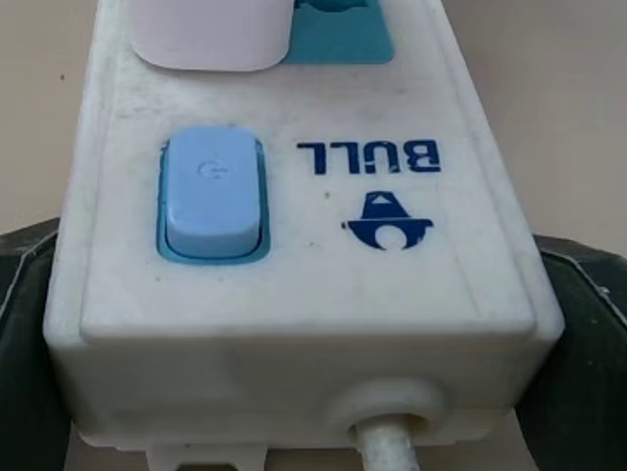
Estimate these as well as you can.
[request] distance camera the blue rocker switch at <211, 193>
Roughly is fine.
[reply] ~0.08 meters.
